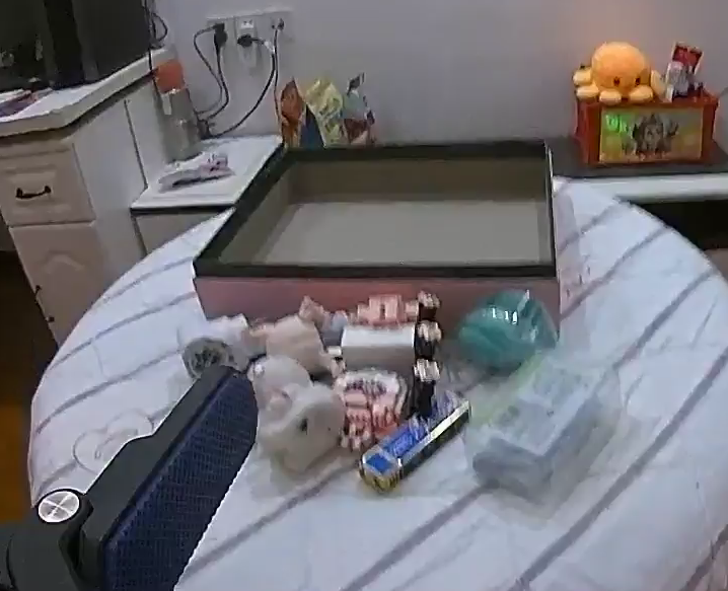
The photo places pixel x=624, y=345 at a depth of four hundred six millimetres.
Pixel x=116, y=259 sits one thousand four hundred millimetres from the camera.
Of pixel x=157, y=204 and pixel x=548, y=343, the lower depth value goes to pixel x=548, y=343.
